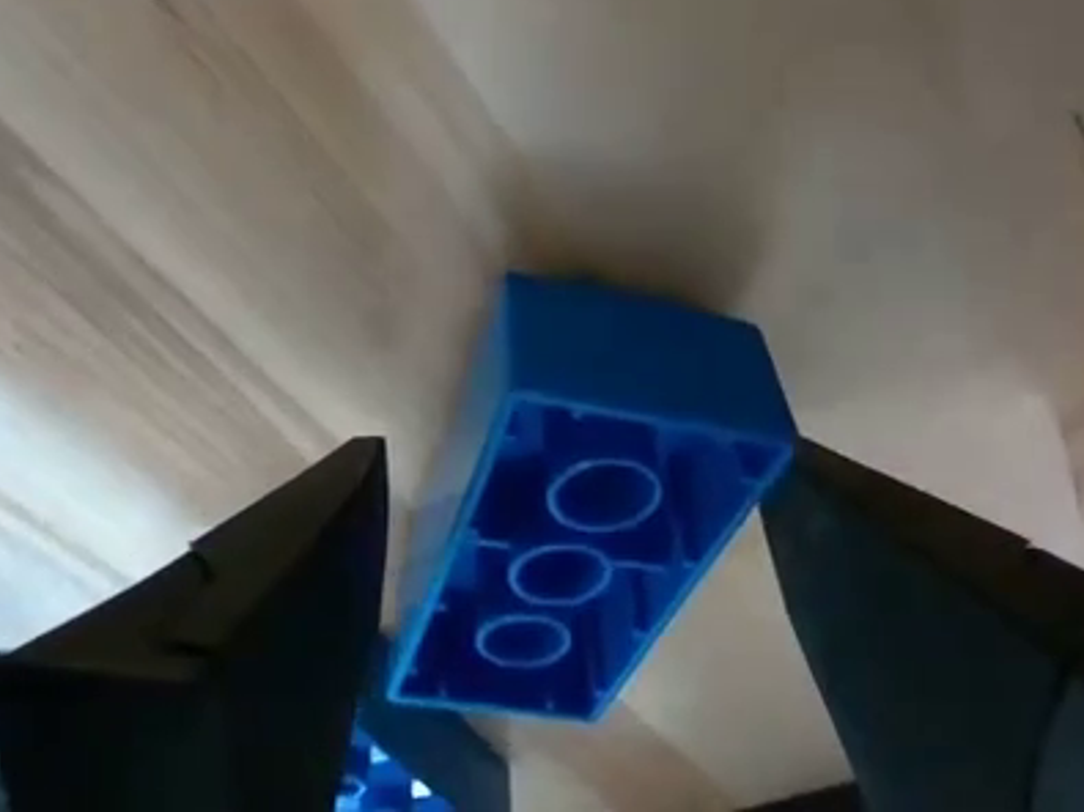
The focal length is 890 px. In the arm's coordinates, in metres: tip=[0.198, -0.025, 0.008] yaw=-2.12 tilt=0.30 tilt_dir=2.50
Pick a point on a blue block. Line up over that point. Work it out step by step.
Blue block: at (594, 514)
Where the gripper would land: (572, 482)
Gap right in the picture ≈ 0.003 m
Gap up in the picture ≈ -0.003 m
Picture right, in the arm's axes = (cos(yaw), sin(yaw)) = (cos(-2.12), sin(-2.12)) = (-0.522, -0.853)
Picture up, in the arm's axes = (-sin(yaw), cos(yaw)) = (0.853, -0.522)
Move = gap right × picture right + gap up × picture up = 0.003 × (-0.522, -0.853) + (-0.003) × (0.853, -0.522) = (-0.004, -0.001) m
New position = tip + move = (0.198, -0.025) + (-0.004, -0.001) = (0.194, -0.026) m
Length of the move = √((-0.004)² + (-0.001)²) = 0.004 m
Already lined up (within 0.02 m)? 0.004 < 0.02, so yes
